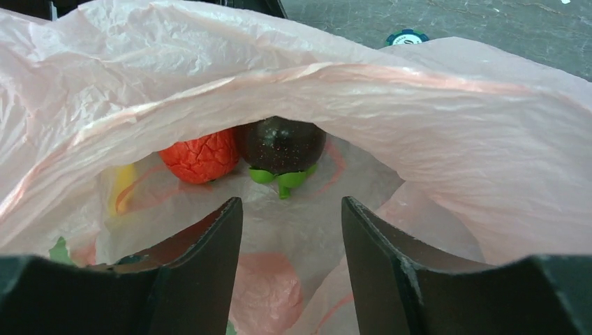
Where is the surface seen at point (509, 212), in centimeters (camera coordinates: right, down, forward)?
(11.6, 2.4, 16.1)

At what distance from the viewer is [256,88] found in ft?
0.421

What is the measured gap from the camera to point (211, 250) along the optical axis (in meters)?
0.094

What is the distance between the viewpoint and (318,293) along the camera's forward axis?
0.198m

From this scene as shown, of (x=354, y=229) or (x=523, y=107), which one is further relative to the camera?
(x=523, y=107)

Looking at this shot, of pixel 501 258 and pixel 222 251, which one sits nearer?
pixel 222 251

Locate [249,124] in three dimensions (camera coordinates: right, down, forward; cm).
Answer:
(-2.8, -2.8, 18.8)

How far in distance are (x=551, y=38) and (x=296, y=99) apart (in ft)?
0.847

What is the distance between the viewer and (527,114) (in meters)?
0.142

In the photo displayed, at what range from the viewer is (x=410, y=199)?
0.692ft

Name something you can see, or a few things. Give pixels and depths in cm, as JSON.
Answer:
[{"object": "red textured fruit", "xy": [201, 157], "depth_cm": 20.3}, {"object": "dark purple round fruit", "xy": [280, 144], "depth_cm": 18.4}]

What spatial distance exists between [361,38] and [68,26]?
9.26 inches

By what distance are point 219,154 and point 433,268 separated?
170mm

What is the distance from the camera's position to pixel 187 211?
0.787 ft

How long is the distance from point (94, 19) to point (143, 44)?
2.9 centimetres

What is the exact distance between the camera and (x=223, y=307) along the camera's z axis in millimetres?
108

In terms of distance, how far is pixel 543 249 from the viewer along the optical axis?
15.8 cm

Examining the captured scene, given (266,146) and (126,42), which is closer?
(126,42)
